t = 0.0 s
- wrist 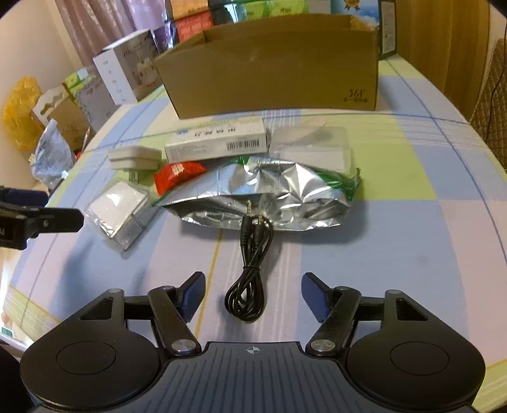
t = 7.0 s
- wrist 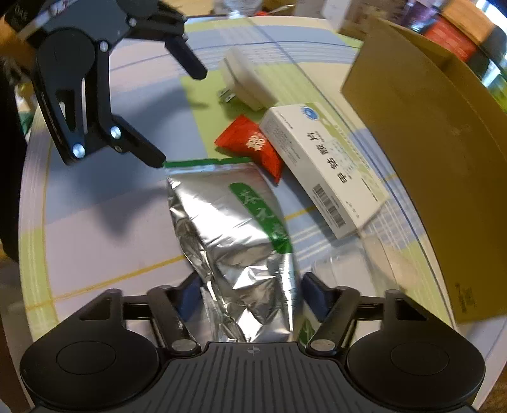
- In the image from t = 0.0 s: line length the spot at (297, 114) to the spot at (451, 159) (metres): 0.234
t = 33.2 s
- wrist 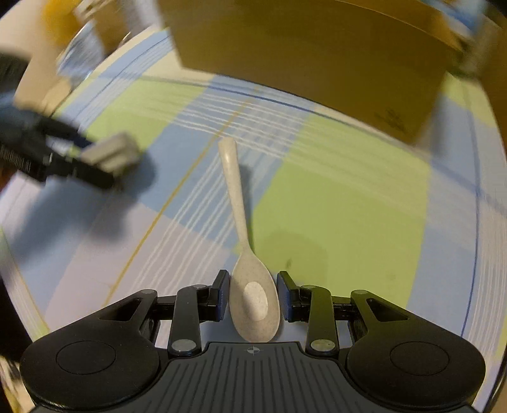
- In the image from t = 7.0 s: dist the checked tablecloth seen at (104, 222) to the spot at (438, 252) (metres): 0.326
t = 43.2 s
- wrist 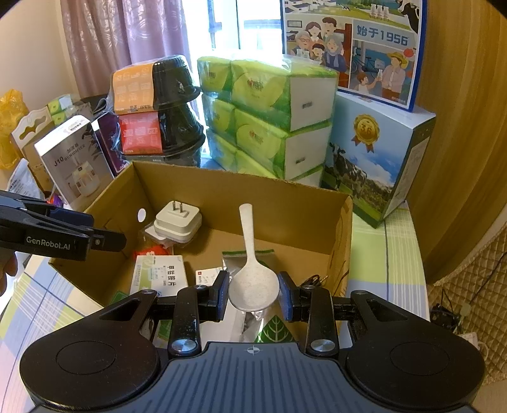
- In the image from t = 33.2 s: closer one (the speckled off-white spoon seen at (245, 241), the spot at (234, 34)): speckled off-white spoon seen at (245, 241)
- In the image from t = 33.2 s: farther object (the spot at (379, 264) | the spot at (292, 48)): spot at (292, 48)
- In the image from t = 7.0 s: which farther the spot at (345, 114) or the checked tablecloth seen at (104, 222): spot at (345, 114)
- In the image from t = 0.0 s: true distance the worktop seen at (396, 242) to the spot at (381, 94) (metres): 0.297
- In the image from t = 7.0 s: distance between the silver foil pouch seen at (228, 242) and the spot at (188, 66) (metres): 0.180
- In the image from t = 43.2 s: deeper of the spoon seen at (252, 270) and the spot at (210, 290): spoon seen at (252, 270)
